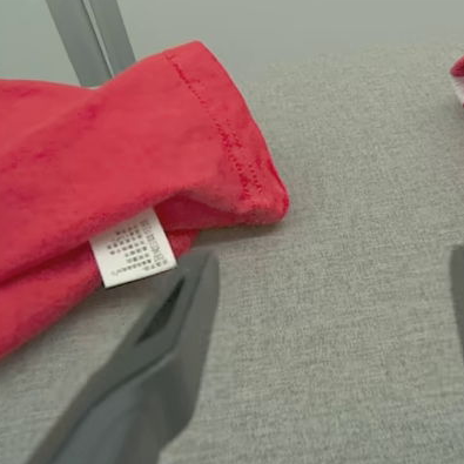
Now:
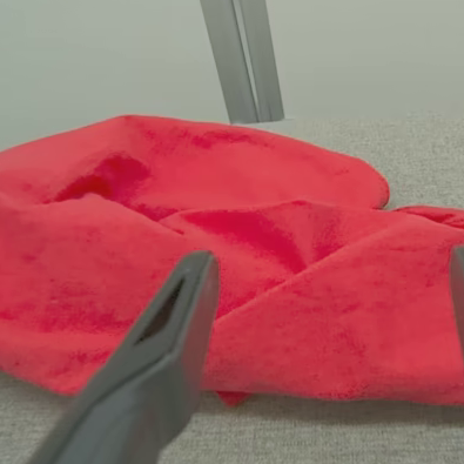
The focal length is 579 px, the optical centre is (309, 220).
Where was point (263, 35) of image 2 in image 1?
out of view
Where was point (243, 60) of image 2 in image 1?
[89, 24]
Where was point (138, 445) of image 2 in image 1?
on the gripper
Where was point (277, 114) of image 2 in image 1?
hidden
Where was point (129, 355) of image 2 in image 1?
on the gripper
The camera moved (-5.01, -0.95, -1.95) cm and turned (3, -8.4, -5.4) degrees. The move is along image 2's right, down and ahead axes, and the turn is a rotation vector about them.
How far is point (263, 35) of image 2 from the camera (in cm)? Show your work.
Same point in image 1: out of view, so can't triangulate
Depth by eye ≈ 70.9 cm
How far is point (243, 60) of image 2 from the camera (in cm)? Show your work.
Same point in image 1: (89, 24)
Lens distortion: small
Without the rotation = (89, 24) rotated by (-3, 8.4, 5.4) degrees = (201, 50)
Disparity in x = 201 - 243 = -42 px
Pixels from centre = 201 - 309 = -108 px
Depth = (focal length × move right - pixels from centre × move ahead) / disparity = (579 × (-5.01) - (-108) × (-1.95)) / (-42) = (-2900.79 - 210.6) / (-42) = -3111.39 / (-42) = 74.1 cm
